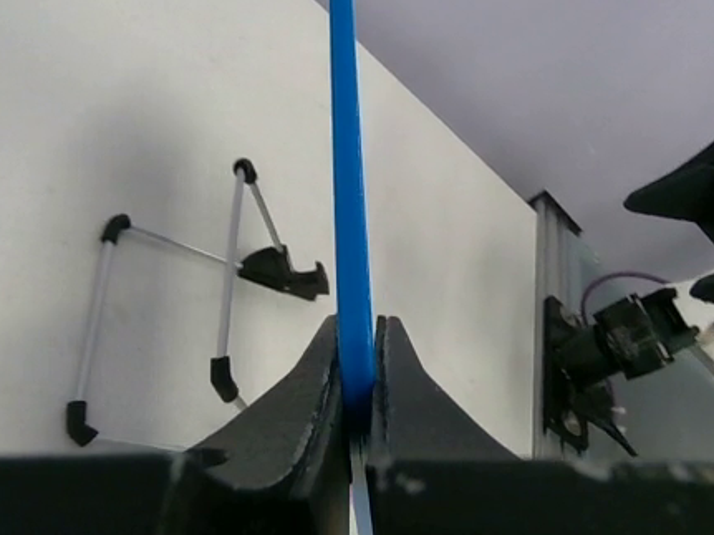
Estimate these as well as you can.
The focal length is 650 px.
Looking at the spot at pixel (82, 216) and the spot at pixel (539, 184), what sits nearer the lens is the spot at pixel (82, 216).
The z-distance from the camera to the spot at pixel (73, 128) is 0.469 meters.
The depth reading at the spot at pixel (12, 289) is 0.385 meters.
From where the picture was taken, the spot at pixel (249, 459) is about 0.073 meters away.
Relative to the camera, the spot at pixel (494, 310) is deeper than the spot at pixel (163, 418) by 0.321 meters.
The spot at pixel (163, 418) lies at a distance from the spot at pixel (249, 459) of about 0.359 meters.
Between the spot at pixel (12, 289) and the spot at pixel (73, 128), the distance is 0.140 meters.
